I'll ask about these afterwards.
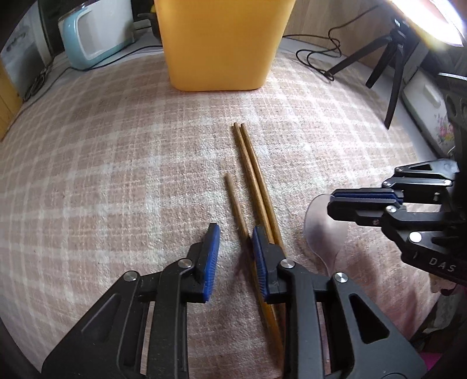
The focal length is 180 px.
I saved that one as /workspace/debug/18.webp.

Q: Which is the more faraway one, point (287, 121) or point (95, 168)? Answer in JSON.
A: {"value": "point (287, 121)"}
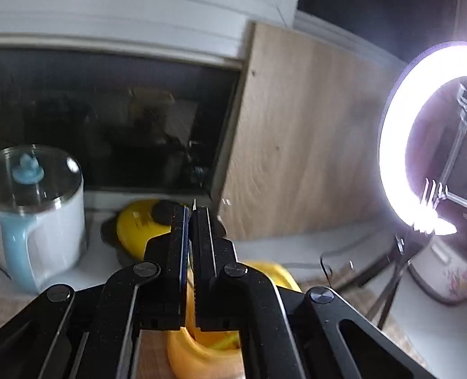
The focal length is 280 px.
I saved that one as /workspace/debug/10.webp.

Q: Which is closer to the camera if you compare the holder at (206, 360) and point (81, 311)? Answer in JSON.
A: {"value": "point (81, 311)"}
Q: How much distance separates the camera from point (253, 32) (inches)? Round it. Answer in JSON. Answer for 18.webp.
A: {"value_in": 5}
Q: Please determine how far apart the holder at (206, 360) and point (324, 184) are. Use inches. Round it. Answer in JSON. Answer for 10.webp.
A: {"value_in": 19}
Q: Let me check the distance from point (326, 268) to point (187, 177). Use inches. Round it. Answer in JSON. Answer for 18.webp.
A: {"value_in": 5}
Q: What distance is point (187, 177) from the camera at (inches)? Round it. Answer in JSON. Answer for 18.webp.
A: {"value_in": 6}
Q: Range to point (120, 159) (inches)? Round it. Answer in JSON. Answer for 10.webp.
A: {"value_in": 20}
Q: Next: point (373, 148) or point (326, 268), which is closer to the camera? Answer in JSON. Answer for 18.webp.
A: {"value": "point (326, 268)"}
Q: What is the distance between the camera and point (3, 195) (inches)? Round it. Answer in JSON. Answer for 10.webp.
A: {"value_in": 10}
